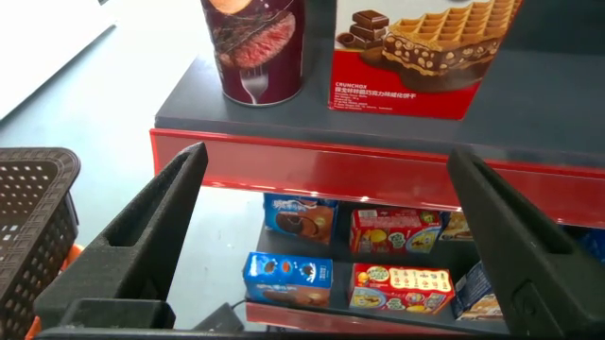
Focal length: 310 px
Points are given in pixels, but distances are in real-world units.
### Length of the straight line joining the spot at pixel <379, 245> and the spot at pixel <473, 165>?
0.477 m.

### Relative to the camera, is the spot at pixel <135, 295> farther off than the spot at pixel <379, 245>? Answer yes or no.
No.

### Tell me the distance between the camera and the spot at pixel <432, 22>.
0.173 m.

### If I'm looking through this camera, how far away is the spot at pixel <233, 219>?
1.151 m.

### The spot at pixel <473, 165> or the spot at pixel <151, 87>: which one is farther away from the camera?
The spot at pixel <151, 87>.

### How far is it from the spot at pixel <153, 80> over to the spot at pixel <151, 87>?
0.056 m.

